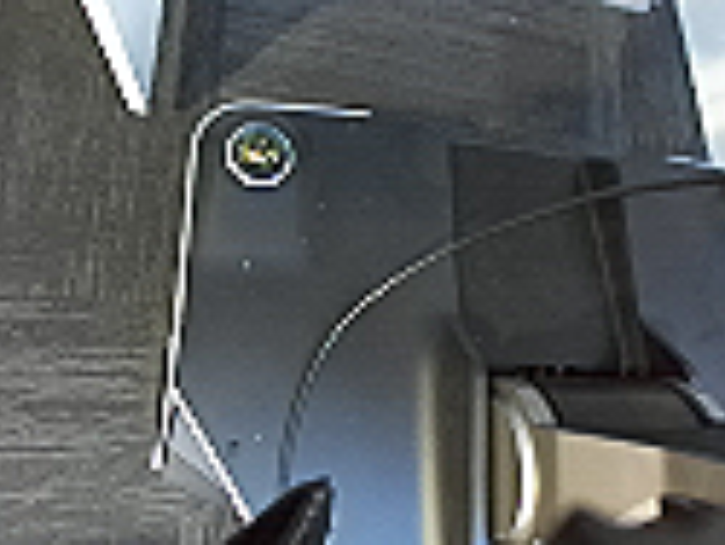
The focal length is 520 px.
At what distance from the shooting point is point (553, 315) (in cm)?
48.9

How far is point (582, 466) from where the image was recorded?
0.955 feet

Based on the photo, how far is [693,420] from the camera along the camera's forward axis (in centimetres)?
36.1

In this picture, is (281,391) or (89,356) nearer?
(281,391)

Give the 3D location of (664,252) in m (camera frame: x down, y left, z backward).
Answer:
(-0.021, -0.308, -0.510)

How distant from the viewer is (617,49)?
880 mm

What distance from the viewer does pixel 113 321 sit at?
63.8 cm

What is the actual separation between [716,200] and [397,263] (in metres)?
0.38

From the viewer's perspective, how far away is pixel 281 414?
0.39 meters

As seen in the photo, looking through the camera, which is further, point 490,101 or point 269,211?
point 490,101

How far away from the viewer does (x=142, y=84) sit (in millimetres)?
614

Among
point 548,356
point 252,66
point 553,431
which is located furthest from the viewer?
point 252,66

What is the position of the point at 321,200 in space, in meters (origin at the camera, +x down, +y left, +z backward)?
(-0.060, 0.033, -0.439)

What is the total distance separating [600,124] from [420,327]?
62.4cm

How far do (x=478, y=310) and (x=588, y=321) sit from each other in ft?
0.39

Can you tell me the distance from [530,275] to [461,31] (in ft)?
1.61

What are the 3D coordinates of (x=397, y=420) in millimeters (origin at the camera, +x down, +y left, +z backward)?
(115, -27, -401)

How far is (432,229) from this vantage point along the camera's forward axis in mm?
455

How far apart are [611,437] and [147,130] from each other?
0.63m

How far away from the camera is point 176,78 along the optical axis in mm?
697

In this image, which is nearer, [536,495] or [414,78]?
[536,495]

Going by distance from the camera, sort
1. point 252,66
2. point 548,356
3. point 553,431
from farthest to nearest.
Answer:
1. point 252,66
2. point 548,356
3. point 553,431

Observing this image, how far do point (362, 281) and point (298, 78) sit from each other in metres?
0.42
